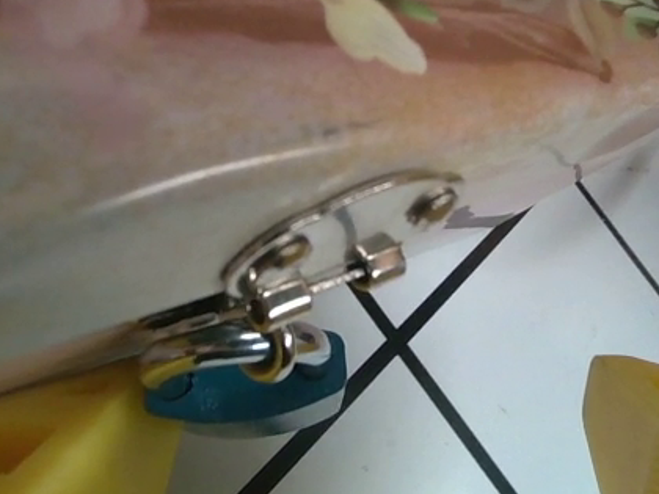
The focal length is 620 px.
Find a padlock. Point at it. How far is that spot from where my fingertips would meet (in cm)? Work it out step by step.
Where the fingertips would meet: pixel (382, 384), depth ≈ 9.4 cm
Padlock: pixel (217, 402), depth ≈ 7.7 cm
Ahead = object depth - fingertip depth = 7.7 - 9.4 = -1.7 cm
Right of the fingertips ≈ -2.1 cm
Down from the fingertips ≈ -0.4 cm
Distance = sqrt(ahead^2 + right^2 + down^2) = sqrt((-1.7)^2 + (-2.1)^2 + (-0.4)^2) = 2.7 cm
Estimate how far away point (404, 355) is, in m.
0.138
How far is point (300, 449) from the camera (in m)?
0.116
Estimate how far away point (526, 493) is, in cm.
13.9
